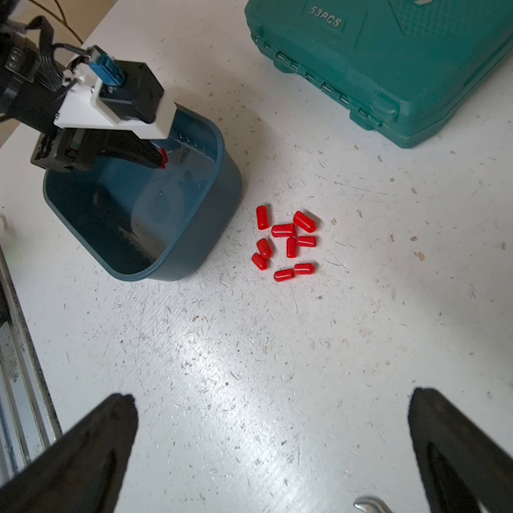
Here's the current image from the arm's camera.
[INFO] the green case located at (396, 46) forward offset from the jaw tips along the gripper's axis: 21.9 cm
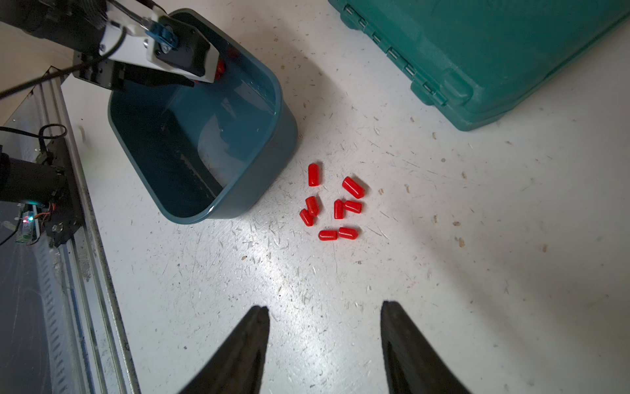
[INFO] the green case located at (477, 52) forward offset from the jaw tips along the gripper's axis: 12.4 cm
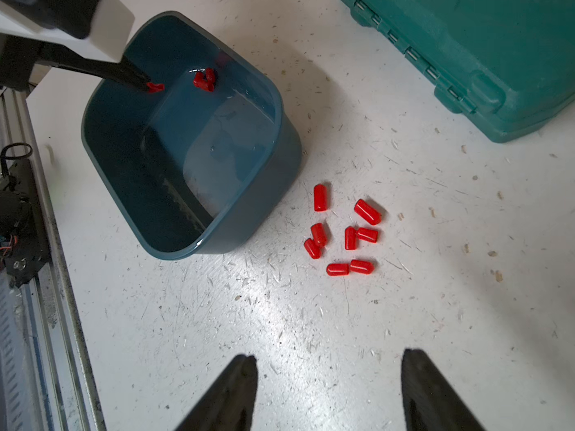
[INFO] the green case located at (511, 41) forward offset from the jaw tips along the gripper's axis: 13.6 cm
